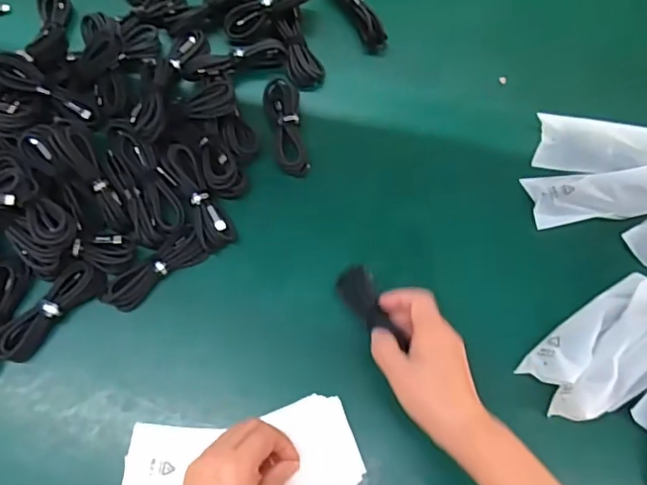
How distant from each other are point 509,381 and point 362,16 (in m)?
0.417

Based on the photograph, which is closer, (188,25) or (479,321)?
(479,321)

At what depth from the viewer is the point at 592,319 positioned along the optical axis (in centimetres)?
51.8

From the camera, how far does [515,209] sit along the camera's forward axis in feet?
1.852

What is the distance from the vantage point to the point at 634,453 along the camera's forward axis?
0.506 m

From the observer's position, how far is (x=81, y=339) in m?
0.512

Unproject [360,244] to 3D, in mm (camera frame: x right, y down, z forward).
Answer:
(36, 2, 547)

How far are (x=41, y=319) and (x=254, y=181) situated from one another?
24.2 cm

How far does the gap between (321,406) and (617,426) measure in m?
0.264

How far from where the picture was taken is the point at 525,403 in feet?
1.688

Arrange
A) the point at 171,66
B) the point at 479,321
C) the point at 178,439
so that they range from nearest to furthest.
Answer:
the point at 178,439 → the point at 479,321 → the point at 171,66

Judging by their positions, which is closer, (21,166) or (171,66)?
(21,166)

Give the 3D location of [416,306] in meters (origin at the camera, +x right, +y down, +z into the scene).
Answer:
(0.078, 0.054, 0.469)

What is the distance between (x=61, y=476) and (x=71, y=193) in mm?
256

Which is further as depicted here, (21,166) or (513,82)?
(513,82)

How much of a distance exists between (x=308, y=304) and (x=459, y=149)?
0.763ft

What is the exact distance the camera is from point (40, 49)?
0.573 metres

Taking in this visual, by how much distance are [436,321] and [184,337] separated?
237mm

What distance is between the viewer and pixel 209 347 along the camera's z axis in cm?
52.2

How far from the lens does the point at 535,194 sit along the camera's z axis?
569mm

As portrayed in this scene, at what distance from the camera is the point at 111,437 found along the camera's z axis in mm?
488

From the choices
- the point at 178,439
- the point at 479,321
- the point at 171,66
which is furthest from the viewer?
the point at 171,66

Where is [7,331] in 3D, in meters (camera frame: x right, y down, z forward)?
(-0.293, 0.082, 0.500)
